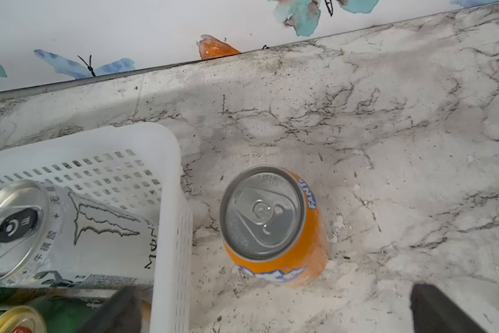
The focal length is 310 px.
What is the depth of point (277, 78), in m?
0.38
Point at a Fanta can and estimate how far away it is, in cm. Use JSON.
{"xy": [279, 227], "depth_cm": 18.0}
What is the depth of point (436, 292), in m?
0.08
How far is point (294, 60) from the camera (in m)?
0.38
